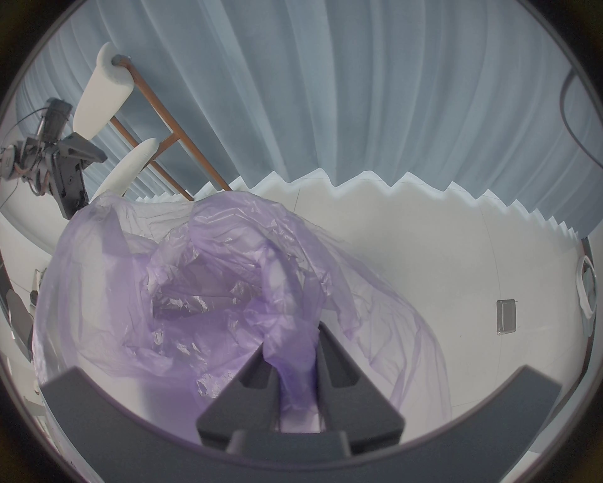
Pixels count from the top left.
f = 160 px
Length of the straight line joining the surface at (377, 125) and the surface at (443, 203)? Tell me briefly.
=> Approximately 15.5 inches.
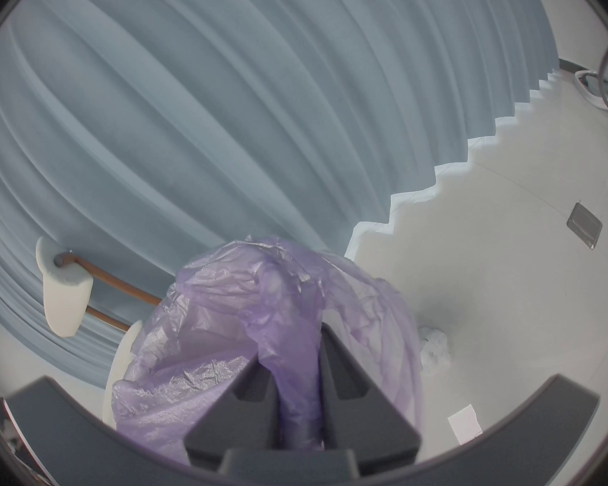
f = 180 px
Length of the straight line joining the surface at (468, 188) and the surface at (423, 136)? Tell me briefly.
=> Approximately 10.0 inches.
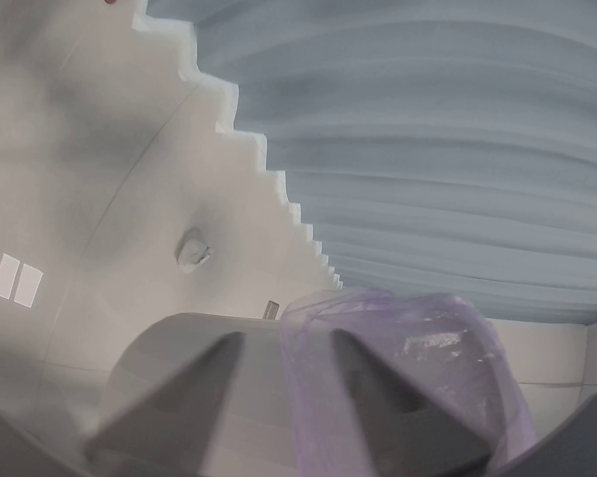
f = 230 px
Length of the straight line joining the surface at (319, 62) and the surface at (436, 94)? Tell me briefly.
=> Approximately 10.2 inches.
